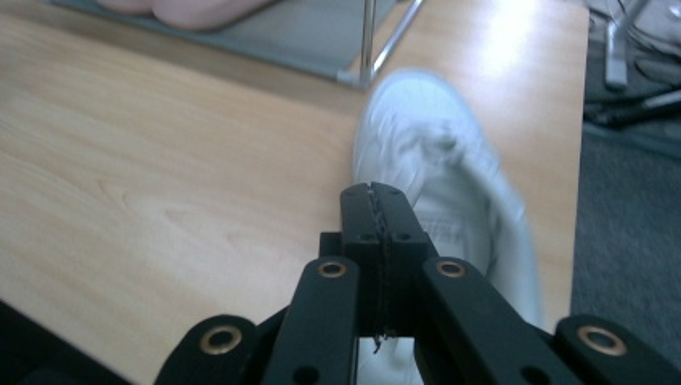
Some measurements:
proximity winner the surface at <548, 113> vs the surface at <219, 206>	the surface at <219, 206>
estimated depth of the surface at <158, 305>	23.0 centimeters
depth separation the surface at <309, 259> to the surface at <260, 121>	8.3 centimeters
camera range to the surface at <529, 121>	33.3 centimeters
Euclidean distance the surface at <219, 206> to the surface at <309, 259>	8.6 centimeters
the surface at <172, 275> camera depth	24.2 centimeters
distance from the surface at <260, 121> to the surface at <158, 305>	18.1 centimeters
